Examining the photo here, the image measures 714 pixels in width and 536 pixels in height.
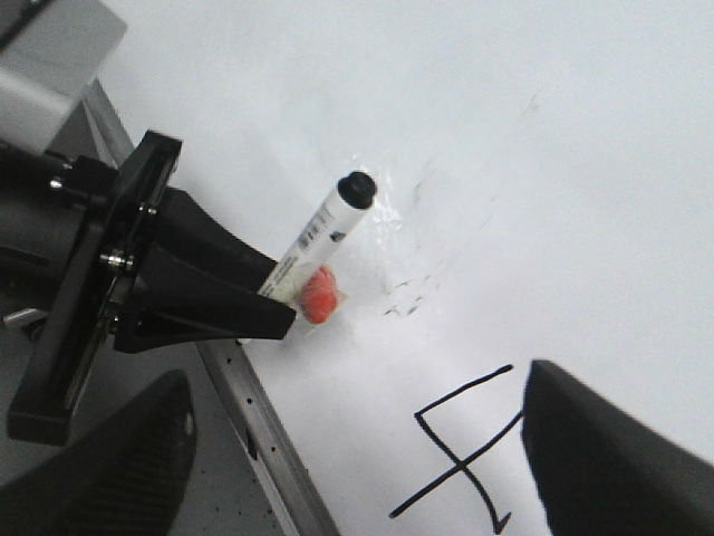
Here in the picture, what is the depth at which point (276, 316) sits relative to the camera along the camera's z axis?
0.791ft

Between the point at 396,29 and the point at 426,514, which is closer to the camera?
the point at 426,514

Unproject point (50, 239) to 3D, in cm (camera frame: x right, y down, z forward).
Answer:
(-11.1, -0.6, 19.7)

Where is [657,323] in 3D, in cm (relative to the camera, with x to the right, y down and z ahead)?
(12.5, 2.8, 23.2)

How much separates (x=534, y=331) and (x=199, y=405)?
210mm

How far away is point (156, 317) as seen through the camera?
22.7 centimetres

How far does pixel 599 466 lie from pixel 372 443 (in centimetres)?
21.4

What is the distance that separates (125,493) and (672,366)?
0.22 meters

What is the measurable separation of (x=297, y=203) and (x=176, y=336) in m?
0.13

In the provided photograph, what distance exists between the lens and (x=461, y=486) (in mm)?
259

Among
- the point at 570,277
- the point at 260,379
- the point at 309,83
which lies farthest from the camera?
the point at 309,83

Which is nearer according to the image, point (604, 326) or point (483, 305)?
point (604, 326)

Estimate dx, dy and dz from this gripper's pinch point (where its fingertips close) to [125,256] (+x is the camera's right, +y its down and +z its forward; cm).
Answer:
(-8.9, -3.2, 9.0)

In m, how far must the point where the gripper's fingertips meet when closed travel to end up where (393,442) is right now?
0.17

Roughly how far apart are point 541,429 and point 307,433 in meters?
0.22

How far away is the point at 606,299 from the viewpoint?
244 millimetres

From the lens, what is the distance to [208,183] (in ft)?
1.27

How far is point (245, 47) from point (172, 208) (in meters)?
0.21

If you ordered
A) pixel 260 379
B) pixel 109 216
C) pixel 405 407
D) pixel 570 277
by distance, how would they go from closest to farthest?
pixel 109 216 → pixel 570 277 → pixel 405 407 → pixel 260 379

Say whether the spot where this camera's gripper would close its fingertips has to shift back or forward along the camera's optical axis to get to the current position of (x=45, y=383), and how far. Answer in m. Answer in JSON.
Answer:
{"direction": "forward", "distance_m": 0.058}

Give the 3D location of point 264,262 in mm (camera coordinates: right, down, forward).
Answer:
(-44, 3, 250)

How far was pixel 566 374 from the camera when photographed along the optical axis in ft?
0.35

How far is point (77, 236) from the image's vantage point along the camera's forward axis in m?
0.20

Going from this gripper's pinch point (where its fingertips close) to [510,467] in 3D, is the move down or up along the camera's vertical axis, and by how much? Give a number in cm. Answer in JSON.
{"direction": "down", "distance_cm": 6.4}

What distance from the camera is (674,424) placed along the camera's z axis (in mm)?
223

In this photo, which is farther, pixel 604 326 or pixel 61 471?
pixel 604 326

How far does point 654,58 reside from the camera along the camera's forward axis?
9.95 inches
